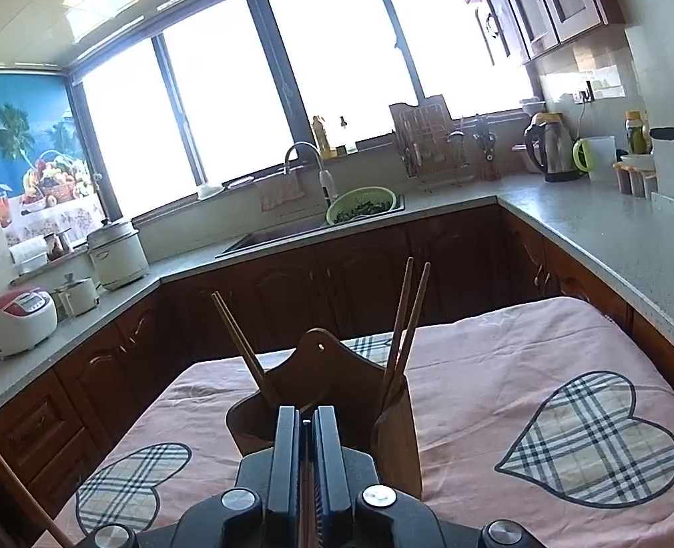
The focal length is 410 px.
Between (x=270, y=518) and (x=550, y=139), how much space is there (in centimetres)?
162.8

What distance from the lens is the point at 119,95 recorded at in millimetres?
2205

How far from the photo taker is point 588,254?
2.191 feet

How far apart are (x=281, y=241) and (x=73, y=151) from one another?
5.496 feet

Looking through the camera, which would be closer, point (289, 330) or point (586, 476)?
point (586, 476)

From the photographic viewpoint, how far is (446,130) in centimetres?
174.5

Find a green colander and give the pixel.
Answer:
(363, 204)

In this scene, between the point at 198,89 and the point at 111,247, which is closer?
the point at 111,247

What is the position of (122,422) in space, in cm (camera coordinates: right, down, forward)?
(-77.9, 53.2, 128.1)

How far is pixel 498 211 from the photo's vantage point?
4.643 feet

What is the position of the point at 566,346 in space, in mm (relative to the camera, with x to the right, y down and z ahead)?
(325, 94, 508)

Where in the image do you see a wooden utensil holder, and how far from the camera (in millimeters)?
(326, 381), 351 millimeters

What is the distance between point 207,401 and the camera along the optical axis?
645 millimetres

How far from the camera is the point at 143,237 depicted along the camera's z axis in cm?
234.4

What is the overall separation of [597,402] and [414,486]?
0.792 feet

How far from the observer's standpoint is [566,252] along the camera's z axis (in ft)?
2.698

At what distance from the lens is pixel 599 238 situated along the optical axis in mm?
720

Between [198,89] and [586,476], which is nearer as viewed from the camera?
[586,476]

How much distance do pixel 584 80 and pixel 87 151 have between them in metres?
2.825
